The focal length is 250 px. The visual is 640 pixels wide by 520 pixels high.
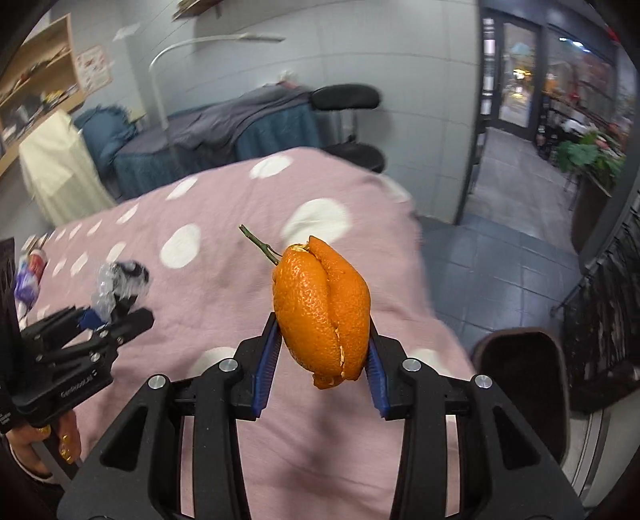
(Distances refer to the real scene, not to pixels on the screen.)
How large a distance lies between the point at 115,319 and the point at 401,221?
30.1 cm

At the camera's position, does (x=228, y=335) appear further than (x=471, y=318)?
No

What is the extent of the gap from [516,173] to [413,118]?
1.877m

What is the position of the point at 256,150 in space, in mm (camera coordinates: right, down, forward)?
(-240, -399, 818)

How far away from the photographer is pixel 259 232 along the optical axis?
277mm

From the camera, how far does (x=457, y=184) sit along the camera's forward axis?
1.068m

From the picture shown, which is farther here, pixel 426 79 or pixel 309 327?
pixel 426 79

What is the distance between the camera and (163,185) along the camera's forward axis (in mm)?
1066

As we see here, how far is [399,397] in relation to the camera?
0.210 feet

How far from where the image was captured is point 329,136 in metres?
1.136

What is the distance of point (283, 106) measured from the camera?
0.847 metres

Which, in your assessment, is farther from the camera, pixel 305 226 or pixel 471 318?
pixel 471 318

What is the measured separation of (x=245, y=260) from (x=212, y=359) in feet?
0.383

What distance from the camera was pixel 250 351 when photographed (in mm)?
85

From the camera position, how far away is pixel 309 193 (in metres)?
0.291

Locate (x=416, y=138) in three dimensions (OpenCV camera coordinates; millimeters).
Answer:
(453, -581, 1017)

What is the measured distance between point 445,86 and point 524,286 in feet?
3.270
